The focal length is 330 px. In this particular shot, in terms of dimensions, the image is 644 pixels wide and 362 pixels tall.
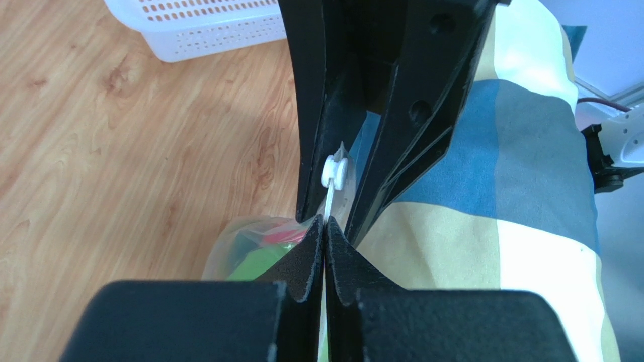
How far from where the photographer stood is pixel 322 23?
4.72 inches

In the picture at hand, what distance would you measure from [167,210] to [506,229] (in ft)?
1.107

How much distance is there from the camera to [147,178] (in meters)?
0.348

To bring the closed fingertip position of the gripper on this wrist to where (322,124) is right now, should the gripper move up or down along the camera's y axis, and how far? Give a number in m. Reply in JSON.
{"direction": "up", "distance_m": 0.046}

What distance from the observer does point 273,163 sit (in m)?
0.405

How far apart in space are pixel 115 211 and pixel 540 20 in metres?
0.568

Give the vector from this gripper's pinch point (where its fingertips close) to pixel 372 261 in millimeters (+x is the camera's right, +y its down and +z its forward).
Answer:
(43, 52, 151)

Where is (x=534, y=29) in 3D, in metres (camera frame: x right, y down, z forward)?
(0.267, -0.199, 0.416)

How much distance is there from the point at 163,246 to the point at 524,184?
36.7cm

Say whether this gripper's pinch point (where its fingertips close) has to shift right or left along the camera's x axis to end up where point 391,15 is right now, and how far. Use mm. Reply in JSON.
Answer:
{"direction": "right", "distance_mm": 25}

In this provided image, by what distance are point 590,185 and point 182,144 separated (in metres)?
0.463

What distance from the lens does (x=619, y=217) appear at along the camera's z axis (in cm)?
62.2

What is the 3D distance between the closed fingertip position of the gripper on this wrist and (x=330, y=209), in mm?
12

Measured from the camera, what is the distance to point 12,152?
0.312m

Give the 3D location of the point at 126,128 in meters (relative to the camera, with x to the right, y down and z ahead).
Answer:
(-0.220, -0.061, 0.355)

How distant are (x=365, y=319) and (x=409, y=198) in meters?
0.274

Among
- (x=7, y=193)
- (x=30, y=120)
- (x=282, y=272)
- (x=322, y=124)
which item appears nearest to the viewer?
(x=282, y=272)

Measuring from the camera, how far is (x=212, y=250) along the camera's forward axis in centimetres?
35.0

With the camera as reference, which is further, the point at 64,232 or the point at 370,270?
the point at 64,232

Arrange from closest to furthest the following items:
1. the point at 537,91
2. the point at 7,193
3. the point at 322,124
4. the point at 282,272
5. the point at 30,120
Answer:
the point at 282,272 → the point at 322,124 → the point at 7,193 → the point at 30,120 → the point at 537,91

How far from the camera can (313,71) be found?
0.135 meters

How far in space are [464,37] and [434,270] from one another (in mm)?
214

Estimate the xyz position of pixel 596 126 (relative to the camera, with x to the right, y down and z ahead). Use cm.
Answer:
(36.8, -7.9, 44.0)

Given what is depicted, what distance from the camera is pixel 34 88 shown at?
335mm

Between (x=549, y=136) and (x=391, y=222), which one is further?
(x=549, y=136)

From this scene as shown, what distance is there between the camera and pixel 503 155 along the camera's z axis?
0.322 metres

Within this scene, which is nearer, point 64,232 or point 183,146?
point 64,232
